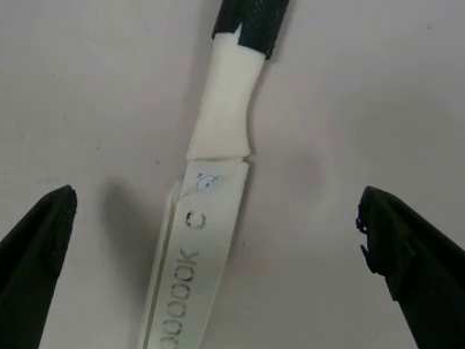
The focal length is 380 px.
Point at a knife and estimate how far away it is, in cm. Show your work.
Position in the image: (203, 200)
Opposite edges: (171, 192), (239, 209)
Span in pixels = √((239 − 171)² + (209 − 192)²) = 70 px
Physical span ≈ 2.7 cm
Distance = focal length × physical span / span in pixels = 380 × 2.7 / 70 = 14.7 cm
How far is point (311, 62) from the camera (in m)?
0.148
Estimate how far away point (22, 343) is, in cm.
8.1
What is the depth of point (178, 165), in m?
0.152
